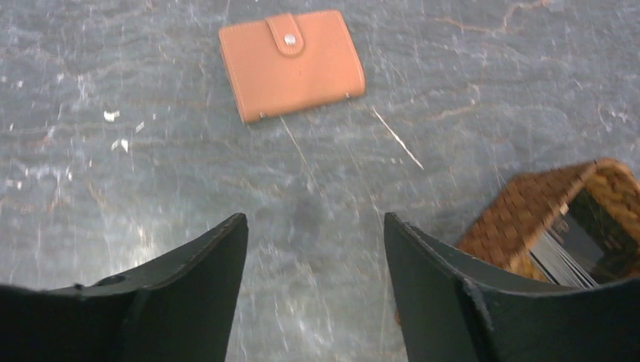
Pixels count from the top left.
the wallet side relative to gripper (left/right) - left
the wallet ahead of fingertips along the tool axis - 6.2 inches
